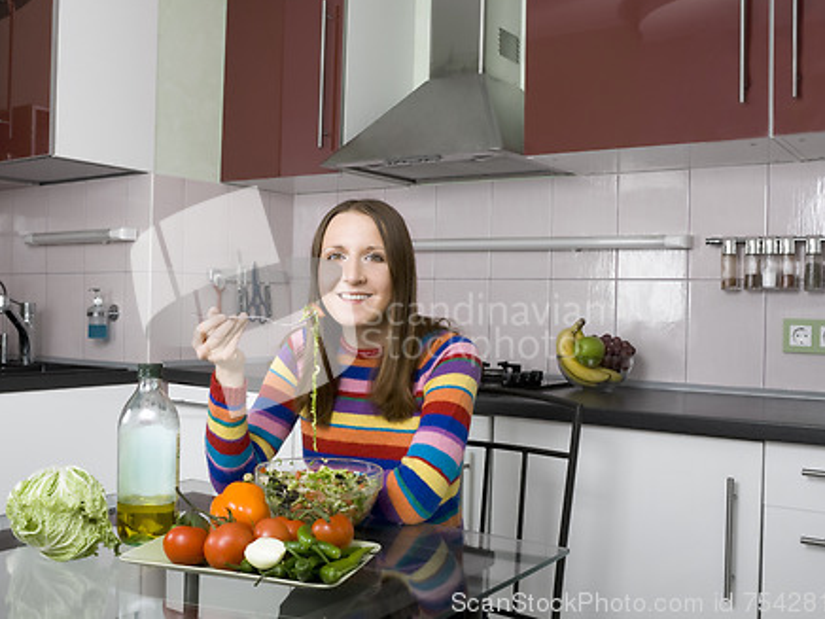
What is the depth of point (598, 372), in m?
2.422
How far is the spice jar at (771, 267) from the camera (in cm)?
232.6
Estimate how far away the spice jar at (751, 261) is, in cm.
235.5
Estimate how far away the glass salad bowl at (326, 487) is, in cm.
112.1
